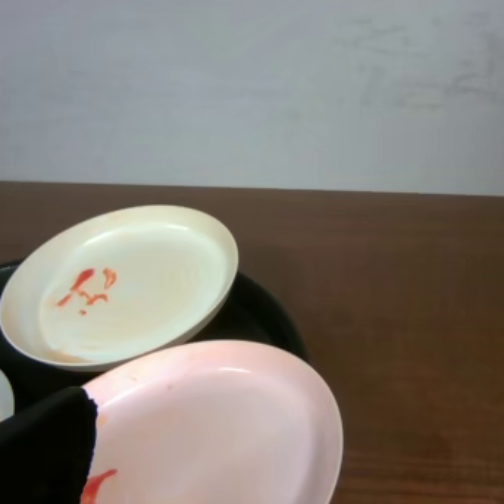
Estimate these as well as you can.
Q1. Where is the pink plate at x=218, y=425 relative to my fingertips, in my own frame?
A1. 0.062 m to the left, 0.149 m down and 0.141 m forward.

